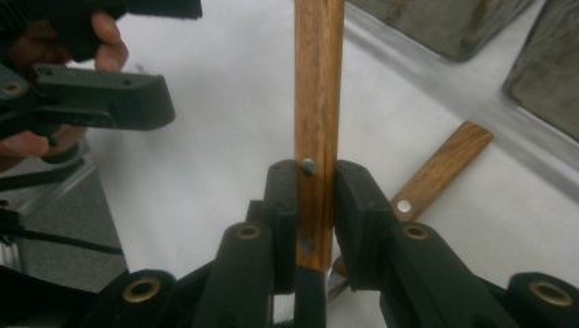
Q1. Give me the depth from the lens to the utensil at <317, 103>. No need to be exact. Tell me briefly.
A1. 0.08 metres, roughly.

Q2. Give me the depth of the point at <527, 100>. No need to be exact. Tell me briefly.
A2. 0.15 metres, roughly.

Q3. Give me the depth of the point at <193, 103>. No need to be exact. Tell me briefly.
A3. 0.23 metres, roughly.

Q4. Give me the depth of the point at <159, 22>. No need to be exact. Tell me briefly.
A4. 0.29 metres, roughly.

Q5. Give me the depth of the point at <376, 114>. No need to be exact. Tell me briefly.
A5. 0.18 metres, roughly.

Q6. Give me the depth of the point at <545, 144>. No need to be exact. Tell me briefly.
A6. 0.15 metres, roughly.

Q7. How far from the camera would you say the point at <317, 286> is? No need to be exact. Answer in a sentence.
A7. It's about 0.09 metres away.

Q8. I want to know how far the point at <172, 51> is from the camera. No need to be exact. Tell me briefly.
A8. Looks like 0.26 metres.

